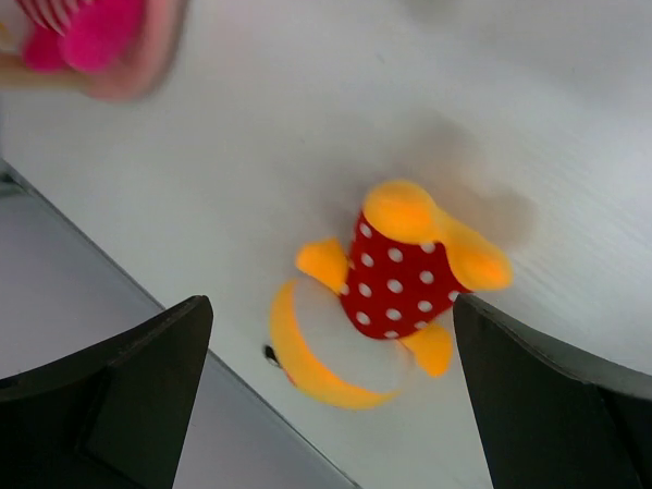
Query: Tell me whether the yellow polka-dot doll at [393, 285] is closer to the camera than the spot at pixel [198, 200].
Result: yes
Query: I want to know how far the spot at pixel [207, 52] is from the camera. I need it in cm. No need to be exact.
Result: about 35 centimetres
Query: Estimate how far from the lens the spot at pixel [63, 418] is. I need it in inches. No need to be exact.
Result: about 3 inches
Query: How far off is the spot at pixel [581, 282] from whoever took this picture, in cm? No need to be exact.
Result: about 27 centimetres
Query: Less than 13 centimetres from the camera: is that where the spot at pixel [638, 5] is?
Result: no
